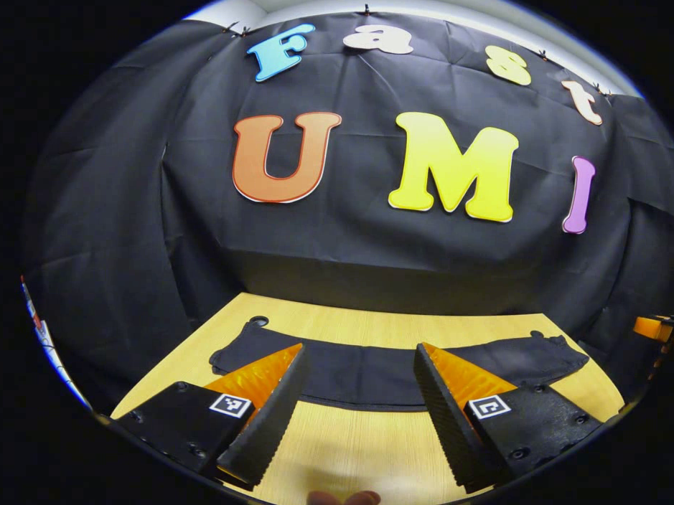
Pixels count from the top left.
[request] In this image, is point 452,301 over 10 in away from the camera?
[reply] Yes
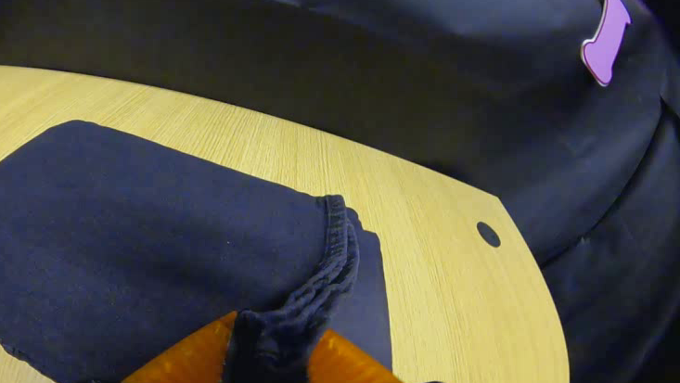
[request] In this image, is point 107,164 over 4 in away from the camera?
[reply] Yes
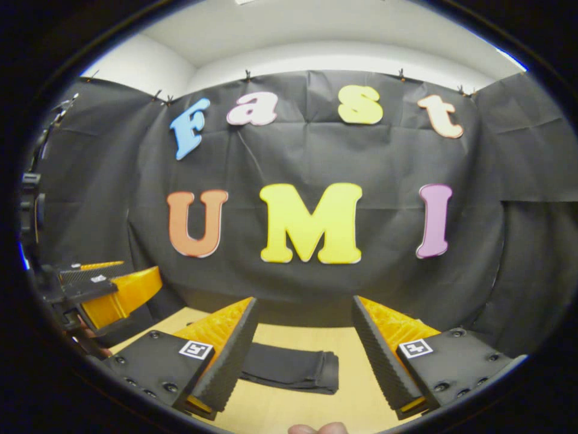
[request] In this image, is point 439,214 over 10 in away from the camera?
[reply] Yes
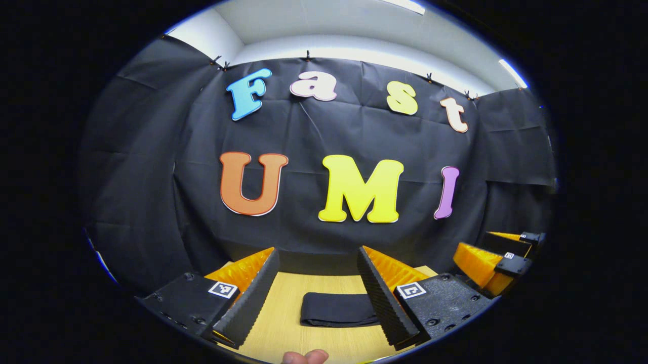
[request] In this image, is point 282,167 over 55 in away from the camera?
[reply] No
